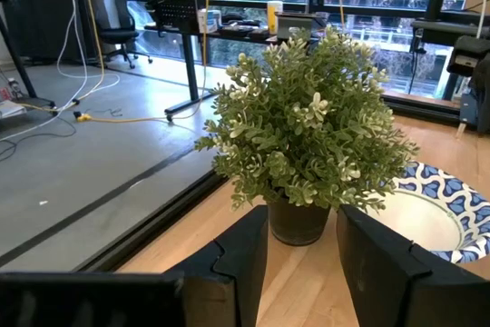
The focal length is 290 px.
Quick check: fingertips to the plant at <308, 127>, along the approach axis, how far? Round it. 0.13 m
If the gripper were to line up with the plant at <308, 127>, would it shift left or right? right
